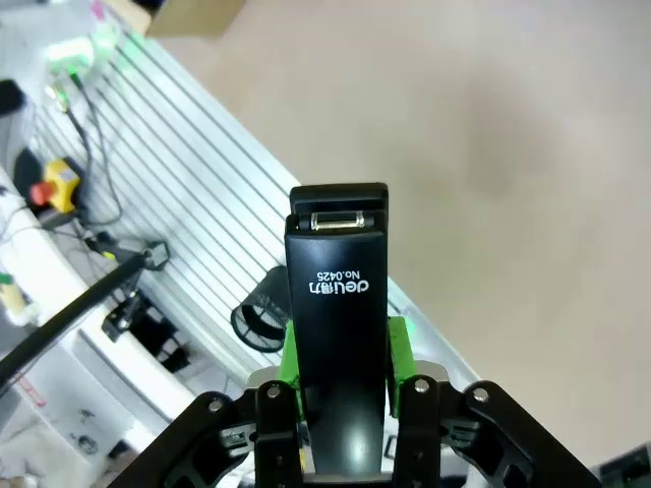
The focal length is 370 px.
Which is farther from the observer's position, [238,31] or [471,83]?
[238,31]

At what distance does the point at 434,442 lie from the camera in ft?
0.259

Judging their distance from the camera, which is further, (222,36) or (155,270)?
(155,270)

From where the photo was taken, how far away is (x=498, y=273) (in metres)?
0.274

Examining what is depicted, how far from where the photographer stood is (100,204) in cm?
61.0

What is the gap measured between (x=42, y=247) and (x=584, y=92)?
0.868m

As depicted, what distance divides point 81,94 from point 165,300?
409mm

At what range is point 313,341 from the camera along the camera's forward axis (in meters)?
0.107

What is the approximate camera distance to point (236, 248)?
53.7 cm

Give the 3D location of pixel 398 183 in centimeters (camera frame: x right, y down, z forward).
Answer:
(5.4, -5.2, 26.9)

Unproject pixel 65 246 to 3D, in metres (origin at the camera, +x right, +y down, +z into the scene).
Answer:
(-0.544, -0.013, 0.640)

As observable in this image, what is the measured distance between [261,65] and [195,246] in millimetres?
368

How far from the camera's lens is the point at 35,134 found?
60.6 centimetres

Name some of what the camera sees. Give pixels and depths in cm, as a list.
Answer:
- stapler (336, 295): 10.2 cm

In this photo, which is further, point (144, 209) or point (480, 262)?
point (144, 209)

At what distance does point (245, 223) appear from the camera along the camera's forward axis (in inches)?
20.05

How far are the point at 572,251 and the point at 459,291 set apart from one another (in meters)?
0.101

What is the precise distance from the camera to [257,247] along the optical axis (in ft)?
1.712
